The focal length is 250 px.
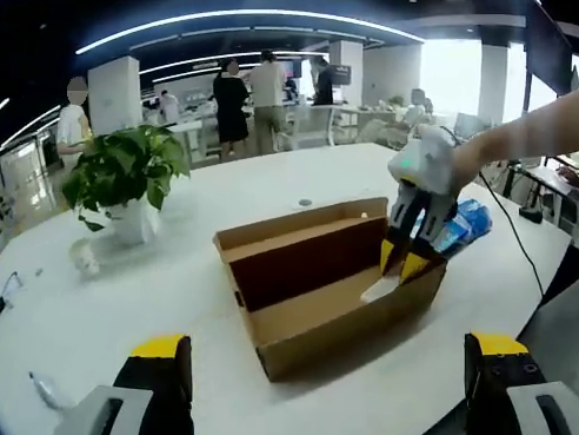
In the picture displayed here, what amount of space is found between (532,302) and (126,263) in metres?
0.90

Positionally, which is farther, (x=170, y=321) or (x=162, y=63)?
(x=162, y=63)

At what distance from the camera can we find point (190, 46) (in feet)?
14.98

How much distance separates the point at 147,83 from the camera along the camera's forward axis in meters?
5.30

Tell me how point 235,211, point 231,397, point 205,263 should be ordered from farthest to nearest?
point 235,211
point 205,263
point 231,397

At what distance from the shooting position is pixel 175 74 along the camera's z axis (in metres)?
5.52

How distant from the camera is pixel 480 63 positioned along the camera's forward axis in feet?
10.39

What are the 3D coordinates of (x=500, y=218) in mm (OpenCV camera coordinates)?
(632, -4, 552)

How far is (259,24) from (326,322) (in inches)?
220.89

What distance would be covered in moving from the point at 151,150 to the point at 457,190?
64.0 centimetres

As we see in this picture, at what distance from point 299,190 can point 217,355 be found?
22.84 inches

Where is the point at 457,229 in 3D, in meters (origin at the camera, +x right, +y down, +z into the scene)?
(0.373, 0.024, 0.465)

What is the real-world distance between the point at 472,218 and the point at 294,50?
705.6 centimetres

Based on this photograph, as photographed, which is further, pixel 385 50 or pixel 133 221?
pixel 385 50

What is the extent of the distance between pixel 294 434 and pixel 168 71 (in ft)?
24.53

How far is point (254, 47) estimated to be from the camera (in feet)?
18.24

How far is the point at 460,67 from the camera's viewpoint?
11.940 feet

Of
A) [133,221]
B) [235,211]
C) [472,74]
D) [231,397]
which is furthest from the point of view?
[472,74]

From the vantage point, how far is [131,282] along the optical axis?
451 mm

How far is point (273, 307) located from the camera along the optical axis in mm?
381

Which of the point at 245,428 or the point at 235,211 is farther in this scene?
the point at 235,211

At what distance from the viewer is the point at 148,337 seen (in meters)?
0.33

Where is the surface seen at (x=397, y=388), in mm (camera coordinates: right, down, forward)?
(125, 213, 234)
